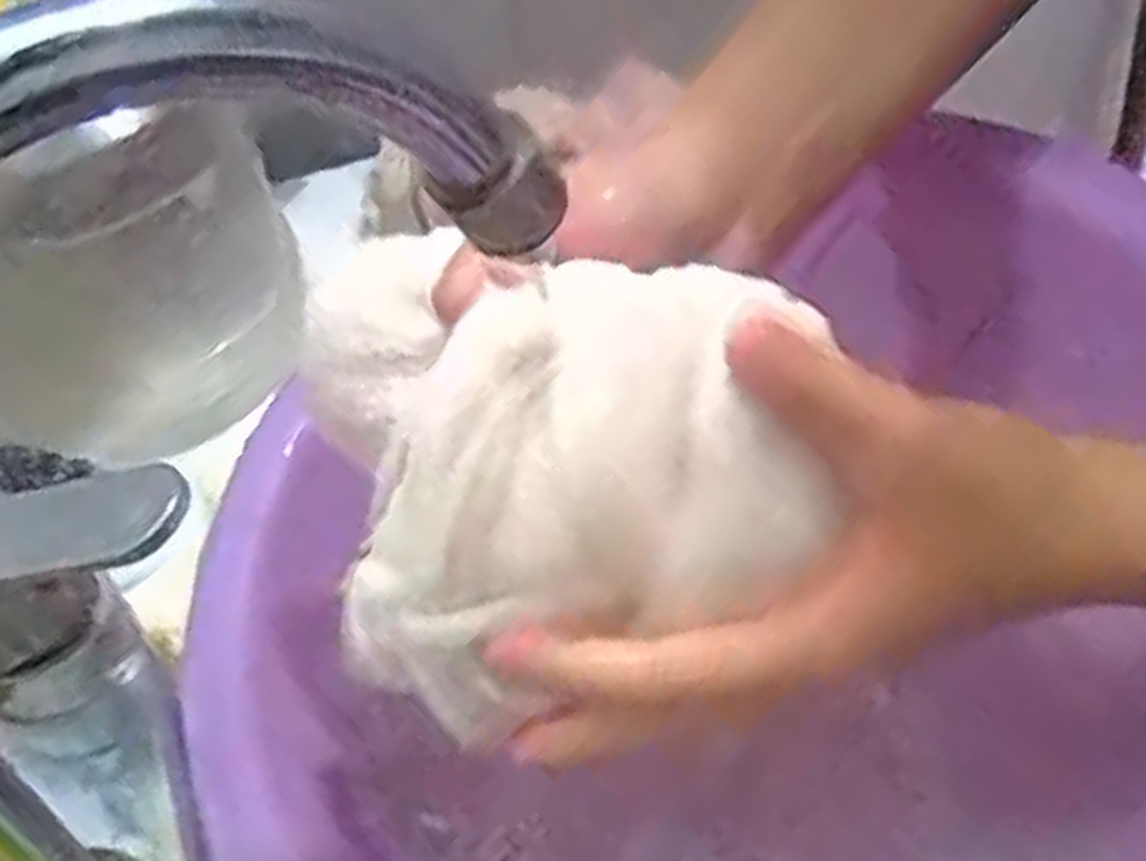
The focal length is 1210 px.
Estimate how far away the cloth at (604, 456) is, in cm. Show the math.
Edges: (302, 350), (836, 346)
Physical size ≈ 13.8 cm
Size in the image = √((836 - 302)² + (350 - 346)²) = 534 px
Depth = focal length × physical size / size in the image = 1210 × 13.8 / 534 = 31.3 cm
